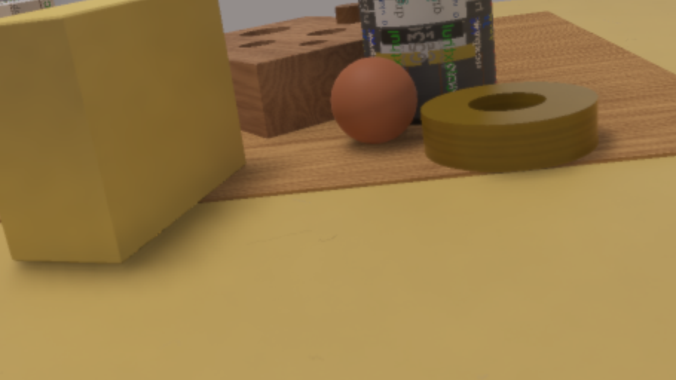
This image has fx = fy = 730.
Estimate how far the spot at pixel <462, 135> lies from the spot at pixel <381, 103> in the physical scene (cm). 4.7
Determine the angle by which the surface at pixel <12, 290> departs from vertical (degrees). 90
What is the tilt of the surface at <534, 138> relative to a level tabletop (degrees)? 90
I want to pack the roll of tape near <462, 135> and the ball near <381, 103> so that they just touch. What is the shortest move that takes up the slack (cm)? 0.6
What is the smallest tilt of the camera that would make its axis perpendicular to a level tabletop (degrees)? 71
